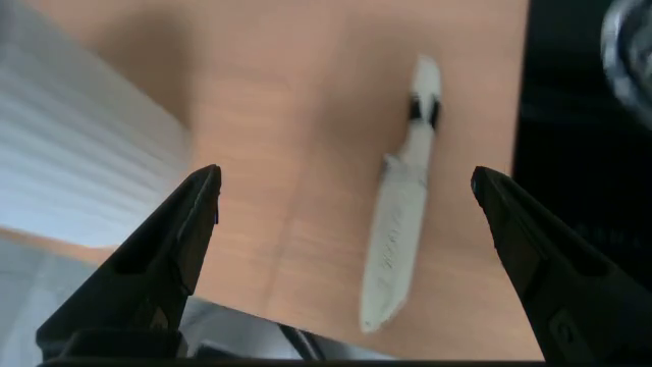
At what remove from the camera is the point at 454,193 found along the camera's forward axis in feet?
1.074

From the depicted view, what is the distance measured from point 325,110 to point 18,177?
271mm

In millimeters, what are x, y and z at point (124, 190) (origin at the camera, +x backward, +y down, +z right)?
(-281, 7, -169)

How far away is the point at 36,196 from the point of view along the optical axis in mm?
223

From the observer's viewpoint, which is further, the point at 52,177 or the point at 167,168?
the point at 167,168

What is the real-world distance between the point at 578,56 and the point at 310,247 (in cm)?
35.7

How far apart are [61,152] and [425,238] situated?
0.298 metres

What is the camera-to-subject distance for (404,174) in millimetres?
325

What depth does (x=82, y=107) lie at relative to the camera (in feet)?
0.745

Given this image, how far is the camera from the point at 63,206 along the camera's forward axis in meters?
0.243

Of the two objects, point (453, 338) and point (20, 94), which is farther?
point (453, 338)

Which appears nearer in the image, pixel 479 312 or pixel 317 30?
pixel 479 312

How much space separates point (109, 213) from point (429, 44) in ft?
1.247

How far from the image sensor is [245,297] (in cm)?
31.9

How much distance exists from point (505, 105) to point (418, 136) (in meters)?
0.107

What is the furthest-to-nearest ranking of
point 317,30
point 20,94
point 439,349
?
point 317,30 → point 439,349 → point 20,94

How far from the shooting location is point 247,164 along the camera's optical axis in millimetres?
368

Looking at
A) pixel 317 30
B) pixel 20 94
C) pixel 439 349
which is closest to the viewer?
pixel 20 94

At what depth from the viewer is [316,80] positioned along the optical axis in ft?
1.306

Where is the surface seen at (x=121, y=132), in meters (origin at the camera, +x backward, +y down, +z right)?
(-0.265, -0.040, -0.161)

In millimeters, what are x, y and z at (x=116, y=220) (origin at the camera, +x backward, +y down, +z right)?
(-291, 34, -182)

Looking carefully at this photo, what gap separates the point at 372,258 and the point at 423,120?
148 millimetres

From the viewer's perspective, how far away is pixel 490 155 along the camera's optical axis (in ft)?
1.106
